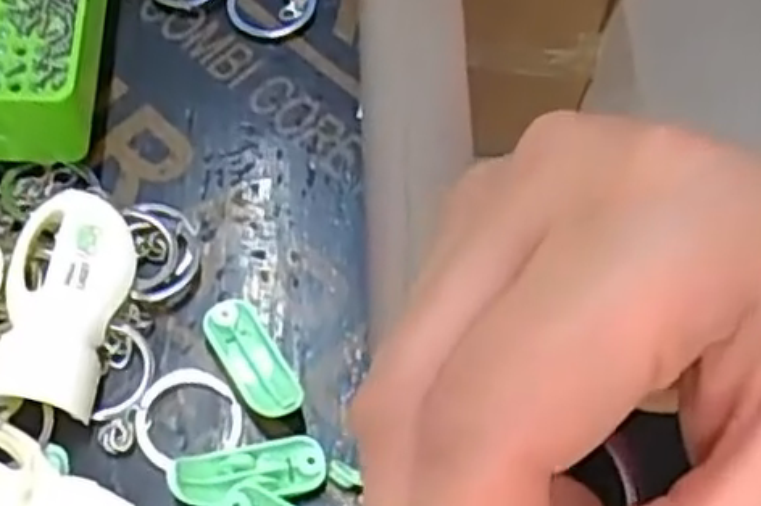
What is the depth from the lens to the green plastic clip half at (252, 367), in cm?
28.4
